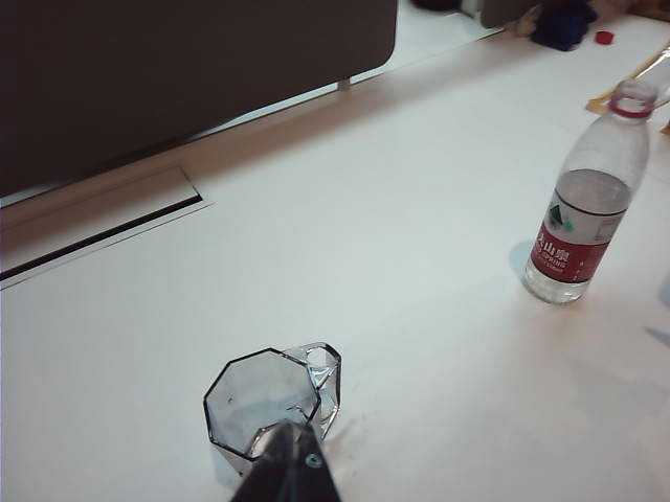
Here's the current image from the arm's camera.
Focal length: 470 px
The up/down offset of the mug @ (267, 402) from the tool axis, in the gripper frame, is 22.0 centimetres down.
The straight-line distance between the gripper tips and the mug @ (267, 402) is 31.5 centimetres.
